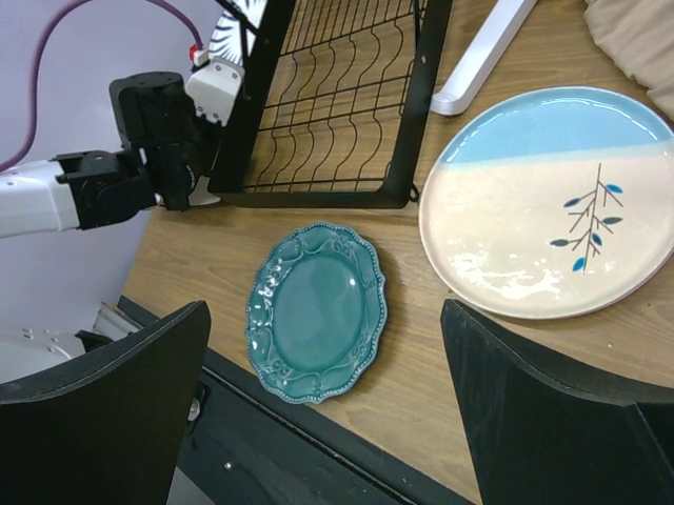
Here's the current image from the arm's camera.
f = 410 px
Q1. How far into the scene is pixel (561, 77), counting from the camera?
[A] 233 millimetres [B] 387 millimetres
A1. [B]

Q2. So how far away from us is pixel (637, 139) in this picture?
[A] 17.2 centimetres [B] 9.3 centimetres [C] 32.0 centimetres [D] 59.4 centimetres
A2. [C]

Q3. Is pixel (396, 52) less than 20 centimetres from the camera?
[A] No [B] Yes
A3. [A]

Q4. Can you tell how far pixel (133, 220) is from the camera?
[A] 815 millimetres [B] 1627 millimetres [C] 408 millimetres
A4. [A]

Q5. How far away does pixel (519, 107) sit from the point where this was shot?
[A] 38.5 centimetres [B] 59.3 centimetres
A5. [A]

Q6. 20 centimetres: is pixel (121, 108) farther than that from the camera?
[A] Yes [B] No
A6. [A]

